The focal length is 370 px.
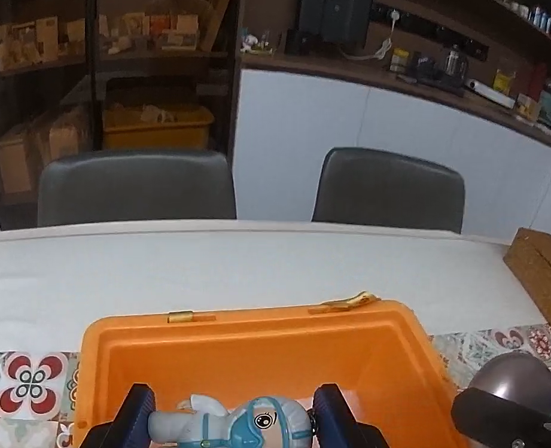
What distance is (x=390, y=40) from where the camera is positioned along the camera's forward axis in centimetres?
137.8

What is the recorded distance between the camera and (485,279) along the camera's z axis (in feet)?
2.235

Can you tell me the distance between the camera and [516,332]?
553mm

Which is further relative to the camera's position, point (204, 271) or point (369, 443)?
point (204, 271)

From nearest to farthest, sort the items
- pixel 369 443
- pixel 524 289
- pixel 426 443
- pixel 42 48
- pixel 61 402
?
pixel 369 443, pixel 426 443, pixel 61 402, pixel 524 289, pixel 42 48

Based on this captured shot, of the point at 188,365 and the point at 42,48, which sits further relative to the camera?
the point at 42,48

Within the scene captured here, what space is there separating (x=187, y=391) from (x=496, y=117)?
4.805 feet

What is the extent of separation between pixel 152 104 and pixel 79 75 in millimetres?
307

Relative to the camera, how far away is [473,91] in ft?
4.656

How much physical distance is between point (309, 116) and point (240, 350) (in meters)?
0.898

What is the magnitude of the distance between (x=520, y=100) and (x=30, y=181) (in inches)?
91.96

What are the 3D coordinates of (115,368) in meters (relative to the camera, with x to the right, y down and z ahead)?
(-0.131, 0.115, 0.262)

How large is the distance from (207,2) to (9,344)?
1.191 meters

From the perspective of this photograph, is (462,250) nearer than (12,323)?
No

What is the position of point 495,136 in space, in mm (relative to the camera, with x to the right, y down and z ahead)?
(876, -389, 1259)

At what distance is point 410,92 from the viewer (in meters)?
1.104

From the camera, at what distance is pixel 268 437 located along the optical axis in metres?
0.086

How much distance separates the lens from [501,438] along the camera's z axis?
94 millimetres

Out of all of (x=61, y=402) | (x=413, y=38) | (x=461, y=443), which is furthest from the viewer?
(x=413, y=38)

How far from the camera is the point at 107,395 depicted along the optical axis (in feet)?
0.735

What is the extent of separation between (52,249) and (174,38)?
804 millimetres

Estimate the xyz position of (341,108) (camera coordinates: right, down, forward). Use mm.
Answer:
(206, -359, 1085)

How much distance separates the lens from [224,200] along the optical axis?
68.0 centimetres
